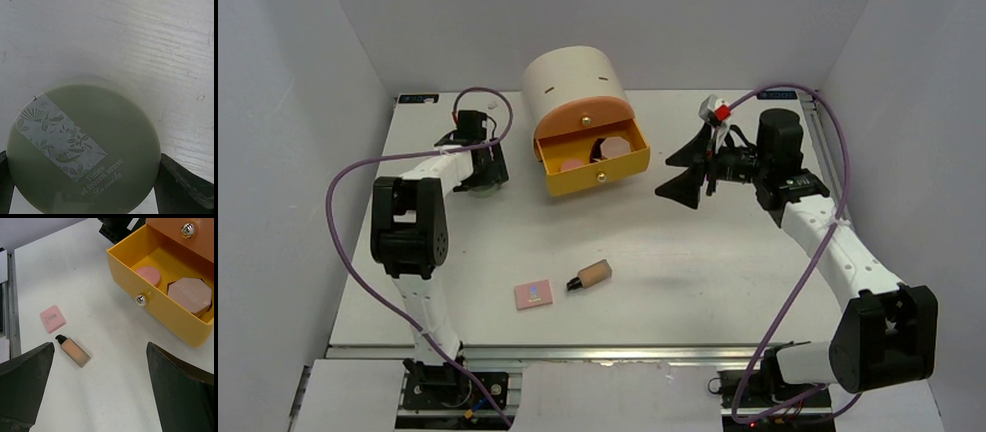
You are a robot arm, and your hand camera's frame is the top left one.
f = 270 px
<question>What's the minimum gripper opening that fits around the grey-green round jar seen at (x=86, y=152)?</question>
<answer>About 7.4 centimeters across.</answer>
